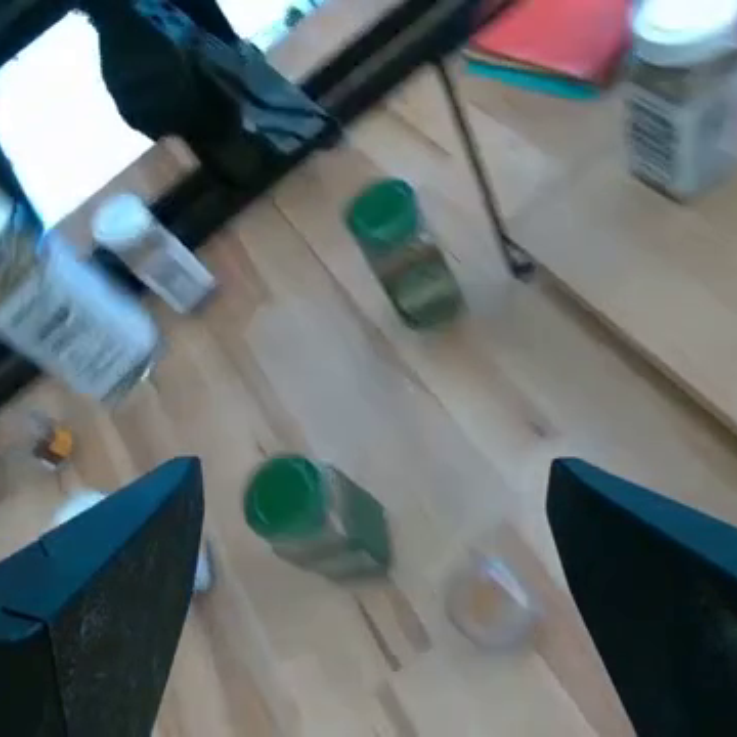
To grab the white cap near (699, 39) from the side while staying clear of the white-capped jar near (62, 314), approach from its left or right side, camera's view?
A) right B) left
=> A
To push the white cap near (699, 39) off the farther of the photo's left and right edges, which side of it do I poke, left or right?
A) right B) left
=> A
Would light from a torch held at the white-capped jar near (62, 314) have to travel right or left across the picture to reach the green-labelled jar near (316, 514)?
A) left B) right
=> B
